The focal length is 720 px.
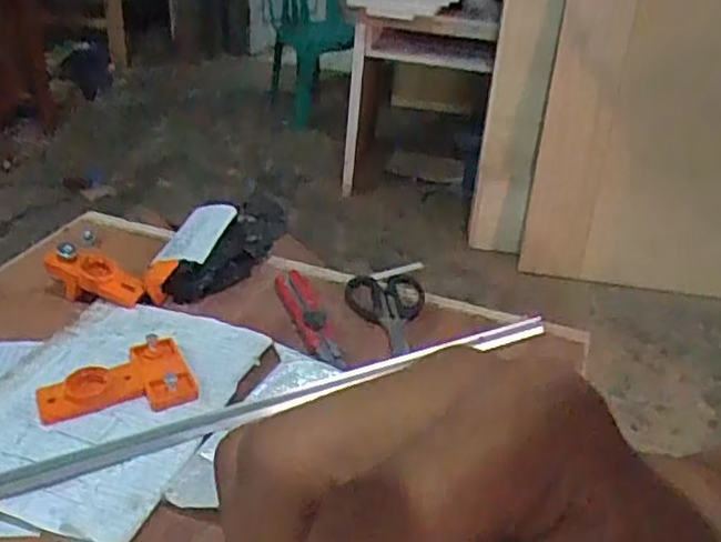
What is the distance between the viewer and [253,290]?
732 millimetres

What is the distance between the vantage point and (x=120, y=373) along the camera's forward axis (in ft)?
1.934

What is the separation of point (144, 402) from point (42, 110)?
2323 millimetres

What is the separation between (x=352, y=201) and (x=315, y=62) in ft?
1.851

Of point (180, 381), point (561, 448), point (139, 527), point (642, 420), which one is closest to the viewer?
point (561, 448)

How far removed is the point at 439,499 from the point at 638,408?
218.8 cm

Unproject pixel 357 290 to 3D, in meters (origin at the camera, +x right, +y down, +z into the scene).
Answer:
(-0.003, 0.020, 0.726)

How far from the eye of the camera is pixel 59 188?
262.2cm

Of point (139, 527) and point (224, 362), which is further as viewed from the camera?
point (224, 362)

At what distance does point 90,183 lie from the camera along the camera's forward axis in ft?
8.662

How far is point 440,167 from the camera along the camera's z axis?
9.415 ft

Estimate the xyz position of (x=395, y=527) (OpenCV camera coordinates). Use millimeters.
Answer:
(5, 39, 109)

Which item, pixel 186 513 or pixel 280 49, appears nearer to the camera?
pixel 186 513

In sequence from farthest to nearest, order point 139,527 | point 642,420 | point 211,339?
point 642,420 → point 211,339 → point 139,527

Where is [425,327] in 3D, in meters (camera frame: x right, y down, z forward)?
(0.063, 0.055, 0.706)

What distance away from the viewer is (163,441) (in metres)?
0.543

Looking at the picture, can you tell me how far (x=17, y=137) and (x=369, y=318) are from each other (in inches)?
90.41

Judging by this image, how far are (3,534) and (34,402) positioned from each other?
0.111m

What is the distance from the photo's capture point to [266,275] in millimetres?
748

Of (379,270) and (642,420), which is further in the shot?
(379,270)

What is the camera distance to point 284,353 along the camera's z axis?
24.96 inches

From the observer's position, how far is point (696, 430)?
2019 millimetres

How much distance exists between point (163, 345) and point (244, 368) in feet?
0.236
